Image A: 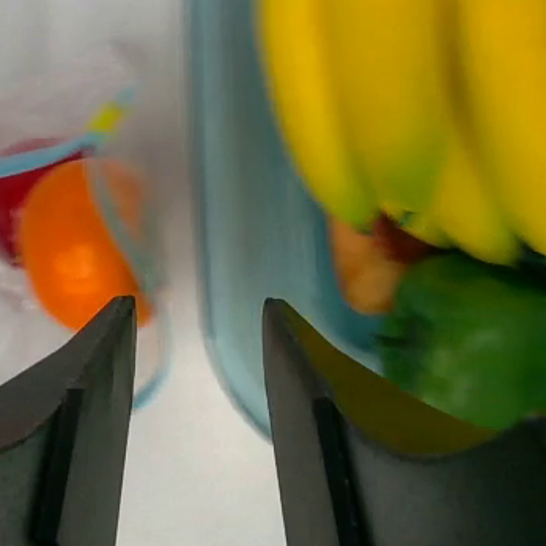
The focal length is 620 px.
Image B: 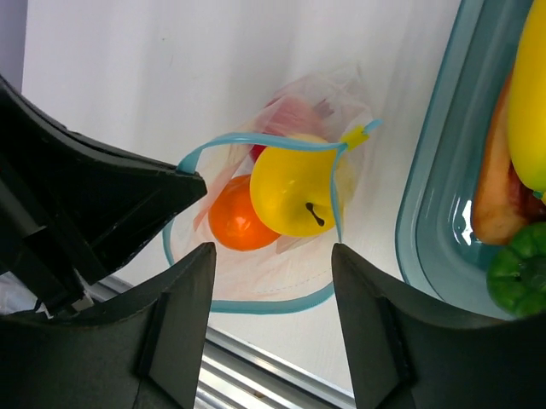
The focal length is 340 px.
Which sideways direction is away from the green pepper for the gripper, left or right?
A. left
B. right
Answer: A
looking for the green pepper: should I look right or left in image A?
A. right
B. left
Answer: A
